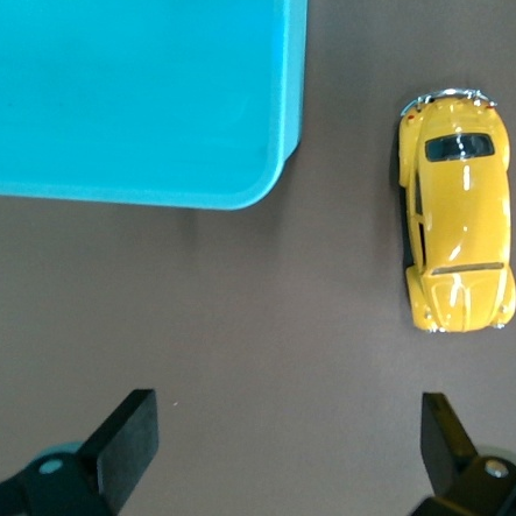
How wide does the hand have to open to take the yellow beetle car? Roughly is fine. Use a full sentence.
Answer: The width of the yellow beetle car is 4 cm.
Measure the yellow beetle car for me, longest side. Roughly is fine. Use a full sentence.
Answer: The true length of the yellow beetle car, not its pixel size, is 11 cm.
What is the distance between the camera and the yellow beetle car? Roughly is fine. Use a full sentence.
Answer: From the viewpoint of this photo, the yellow beetle car is 19 cm away.
